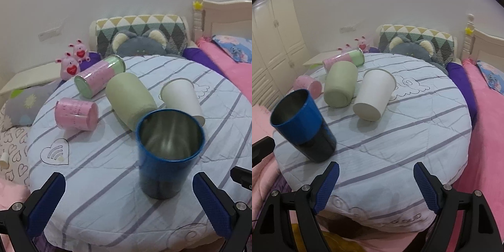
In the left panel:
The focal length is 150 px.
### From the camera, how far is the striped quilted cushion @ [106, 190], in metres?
0.213

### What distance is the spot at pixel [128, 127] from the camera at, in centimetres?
29.4

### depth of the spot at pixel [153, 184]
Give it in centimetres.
16.1

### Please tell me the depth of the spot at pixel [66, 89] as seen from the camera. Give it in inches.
16.6

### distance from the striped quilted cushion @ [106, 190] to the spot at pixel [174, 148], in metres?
0.118

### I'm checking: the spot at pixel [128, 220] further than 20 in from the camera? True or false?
false

